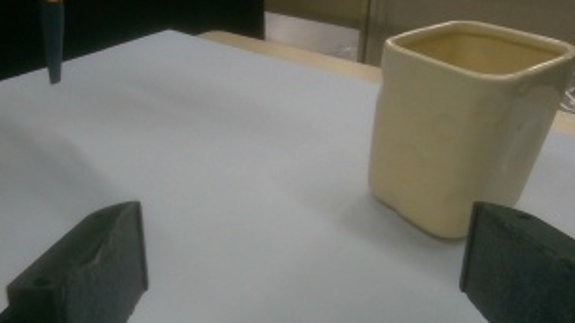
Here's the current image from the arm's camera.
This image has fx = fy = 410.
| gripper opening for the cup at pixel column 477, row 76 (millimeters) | 97 |
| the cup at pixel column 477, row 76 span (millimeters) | 137 |
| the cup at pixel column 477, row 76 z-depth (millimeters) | 196 |
